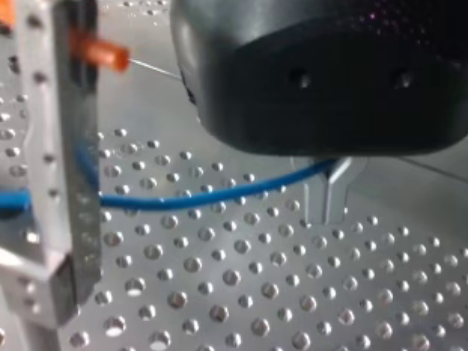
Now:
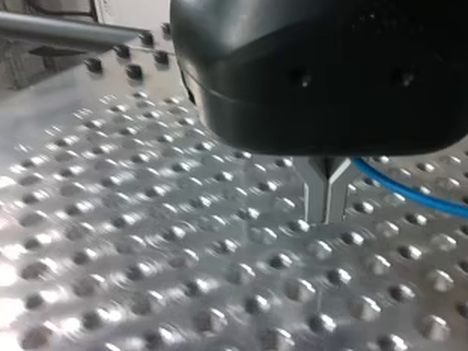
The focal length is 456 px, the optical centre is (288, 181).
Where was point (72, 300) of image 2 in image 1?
out of view
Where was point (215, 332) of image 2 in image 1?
out of view
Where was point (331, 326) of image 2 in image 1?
out of view
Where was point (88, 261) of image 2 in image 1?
out of view
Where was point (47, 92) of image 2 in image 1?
out of view
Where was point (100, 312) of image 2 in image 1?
out of view
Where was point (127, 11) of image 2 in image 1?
out of view
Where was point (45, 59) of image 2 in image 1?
out of view
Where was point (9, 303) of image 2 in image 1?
out of view
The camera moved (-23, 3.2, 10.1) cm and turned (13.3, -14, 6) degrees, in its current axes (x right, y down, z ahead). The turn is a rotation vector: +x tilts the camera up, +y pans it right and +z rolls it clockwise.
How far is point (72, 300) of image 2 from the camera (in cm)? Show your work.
In image 1: out of view, so can't triangulate
Depth by eye ≈ 13.4 cm
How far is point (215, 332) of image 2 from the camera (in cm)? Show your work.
In image 1: out of view, so can't triangulate
Depth by eye ≈ 12.6 cm
